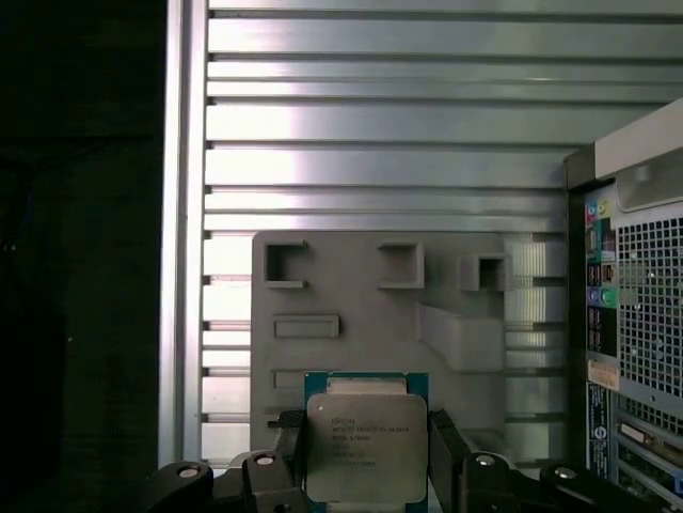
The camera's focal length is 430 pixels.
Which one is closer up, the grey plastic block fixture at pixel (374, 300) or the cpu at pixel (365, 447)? cpu
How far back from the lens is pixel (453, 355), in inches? 9.0
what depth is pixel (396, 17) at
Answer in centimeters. 37.9
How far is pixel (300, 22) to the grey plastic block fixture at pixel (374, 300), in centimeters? 25.7
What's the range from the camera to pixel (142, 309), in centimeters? 119.1
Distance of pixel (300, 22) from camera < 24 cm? no
